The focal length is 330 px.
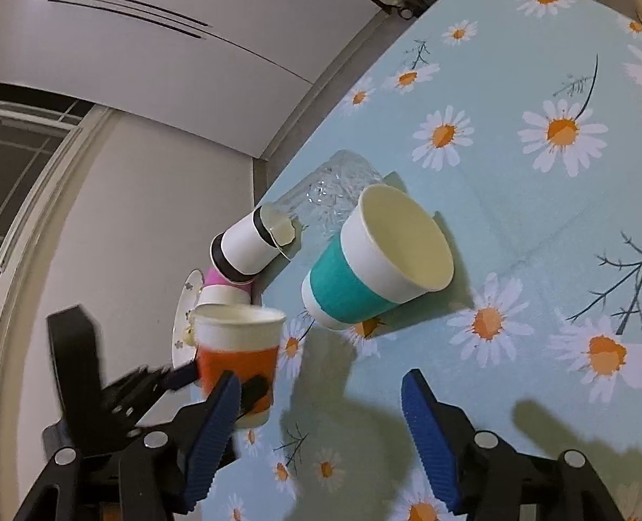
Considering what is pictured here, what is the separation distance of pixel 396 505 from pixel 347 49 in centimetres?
159.7

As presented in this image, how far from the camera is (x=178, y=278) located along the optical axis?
1.021 meters

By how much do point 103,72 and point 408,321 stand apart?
1645mm

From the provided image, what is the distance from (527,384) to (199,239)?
1.188m

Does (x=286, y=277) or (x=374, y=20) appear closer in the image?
(x=286, y=277)

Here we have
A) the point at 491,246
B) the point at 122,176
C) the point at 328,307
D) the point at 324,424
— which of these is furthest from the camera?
the point at 122,176

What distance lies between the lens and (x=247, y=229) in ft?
1.177

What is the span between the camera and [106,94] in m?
1.160

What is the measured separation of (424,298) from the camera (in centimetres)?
21.7

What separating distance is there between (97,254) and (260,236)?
2.705 feet

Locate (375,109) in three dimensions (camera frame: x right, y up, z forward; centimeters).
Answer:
(5.7, 16.3, 32.0)

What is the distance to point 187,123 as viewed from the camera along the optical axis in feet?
4.686

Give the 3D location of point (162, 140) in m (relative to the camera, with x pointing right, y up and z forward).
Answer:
(-0.748, 0.595, 1.359)

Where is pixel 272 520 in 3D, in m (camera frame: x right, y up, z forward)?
(-0.054, -0.285, 0.273)

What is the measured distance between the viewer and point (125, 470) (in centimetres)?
5.5

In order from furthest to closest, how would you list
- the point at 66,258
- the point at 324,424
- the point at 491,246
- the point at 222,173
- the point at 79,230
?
1. the point at 222,173
2. the point at 79,230
3. the point at 66,258
4. the point at 324,424
5. the point at 491,246

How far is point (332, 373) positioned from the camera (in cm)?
27.1

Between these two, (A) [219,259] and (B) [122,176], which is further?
(B) [122,176]

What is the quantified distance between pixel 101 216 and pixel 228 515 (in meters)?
1.019

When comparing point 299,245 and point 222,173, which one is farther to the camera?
point 222,173

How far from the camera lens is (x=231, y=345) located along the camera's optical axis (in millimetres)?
221

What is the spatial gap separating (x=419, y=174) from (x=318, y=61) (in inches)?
53.96

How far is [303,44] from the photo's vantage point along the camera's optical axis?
123.1 centimetres
